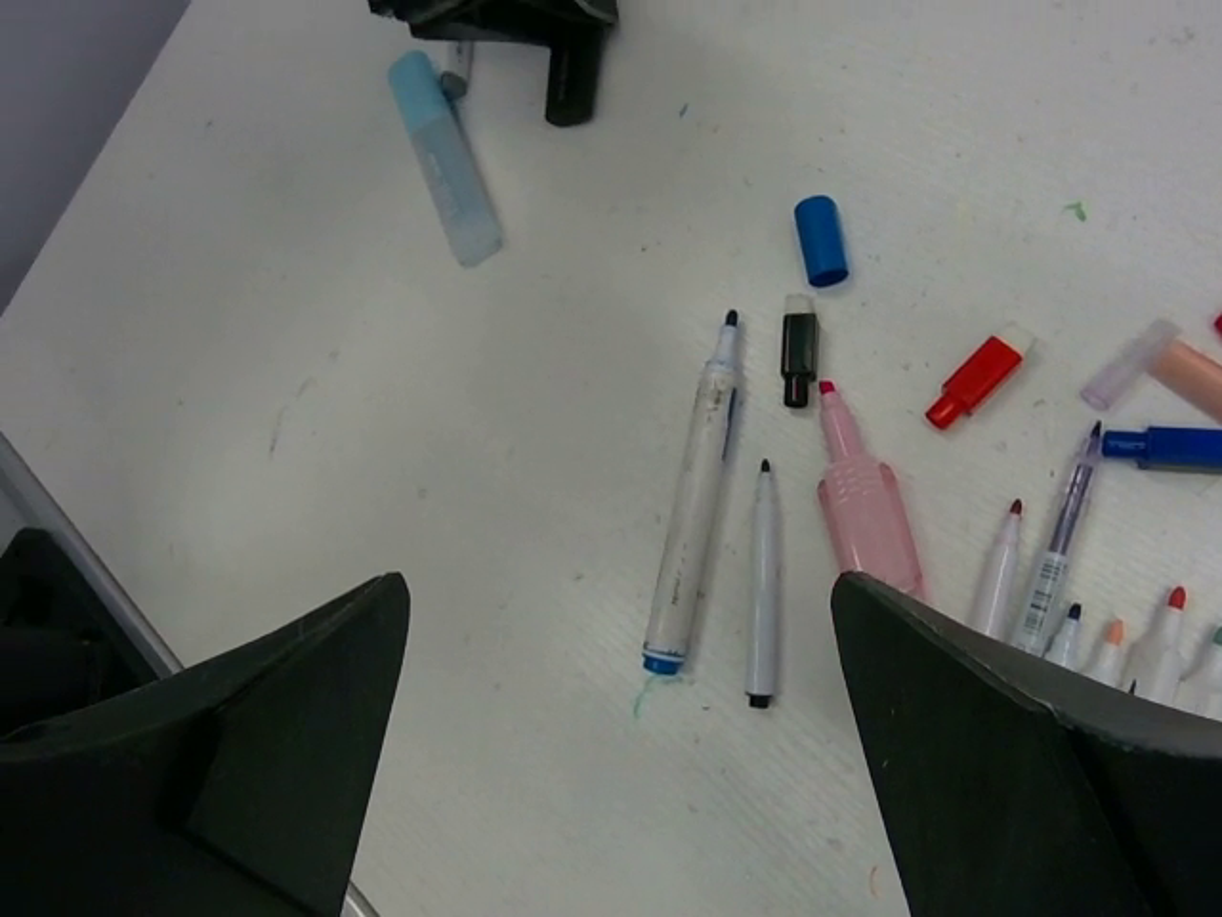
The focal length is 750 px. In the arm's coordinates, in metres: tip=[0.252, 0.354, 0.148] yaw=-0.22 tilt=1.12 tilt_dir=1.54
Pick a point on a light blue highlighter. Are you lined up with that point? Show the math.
Light blue highlighter: at (461, 199)
Spot straight below the gripper: (759, 591)
Gap right in the image ≈ -0.128 m
Gap up in the image ≈ 0.177 m
Image right, in the arm's axes = (cos(yaw), sin(yaw)) = (cos(-0.22), sin(-0.22)) = (0.976, -0.218)
Image up, in the arm's axes = (-sin(yaw), cos(yaw)) = (0.218, 0.976)
Move = gap right × image right + gap up × image up = -0.128 × (0.976, -0.218) + 0.177 × (0.218, 0.976) = (-0.086, 0.201) m
Target = tip + move = (0.252, 0.354) + (-0.086, 0.201) = (0.166, 0.555) m
Length of the move = √((-0.086)² + 0.201²) = 0.219 m
Lined up (within 0.02 m)? 0.219 ≥ 0.02, so no
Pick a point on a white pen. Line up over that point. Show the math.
White pen: at (697, 491)
Spot straight below the gripper: (759, 591)
Gap right in the image ≈ -0.021 m
Gap up in the image ≈ 0.036 m
Image right, in the arm's axes = (cos(yaw), sin(yaw)) = (cos(-0.22), sin(-0.22)) = (0.976, -0.218)
Image up, in the arm's axes = (-sin(yaw), cos(yaw)) = (0.218, 0.976)
Move = gap right × image right + gap up × image up = -0.021 × (0.976, -0.218) + 0.036 × (0.218, 0.976) = (-0.013, 0.040) m
Target = tip + move = (0.252, 0.354) + (-0.013, 0.040) = (0.239, 0.394) m
Length of the move = √((-0.013)² + 0.040²) = 0.042 m
Lined up to begin with (within 0.02 m)? 0.042 ≥ 0.02, so no
